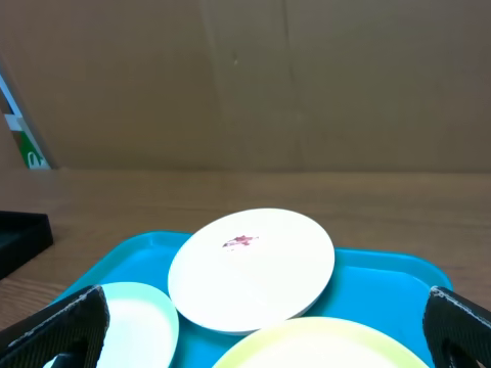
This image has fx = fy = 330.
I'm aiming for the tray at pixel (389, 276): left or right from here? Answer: Right
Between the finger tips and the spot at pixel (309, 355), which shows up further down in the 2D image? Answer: The spot at pixel (309, 355)
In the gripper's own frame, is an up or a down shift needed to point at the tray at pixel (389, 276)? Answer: Down
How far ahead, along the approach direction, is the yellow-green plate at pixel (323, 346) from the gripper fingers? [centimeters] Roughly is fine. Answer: 13 centimeters
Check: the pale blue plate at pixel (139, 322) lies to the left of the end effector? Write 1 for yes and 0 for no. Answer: 1
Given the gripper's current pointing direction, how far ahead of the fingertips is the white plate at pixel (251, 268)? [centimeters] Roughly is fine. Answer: 25 centimeters
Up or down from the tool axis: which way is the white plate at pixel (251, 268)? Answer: Down
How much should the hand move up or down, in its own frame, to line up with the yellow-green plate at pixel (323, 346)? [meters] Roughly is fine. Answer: 0.17 meters down
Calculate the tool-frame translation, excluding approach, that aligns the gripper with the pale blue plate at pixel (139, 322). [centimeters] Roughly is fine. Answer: 13 centimeters to the left, then 20 centimeters down
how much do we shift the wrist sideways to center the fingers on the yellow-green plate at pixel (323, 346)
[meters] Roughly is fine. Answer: 0.05 meters to the right
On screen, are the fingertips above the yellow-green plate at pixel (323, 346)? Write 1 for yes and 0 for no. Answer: 1
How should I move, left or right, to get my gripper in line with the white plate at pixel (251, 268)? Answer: Left
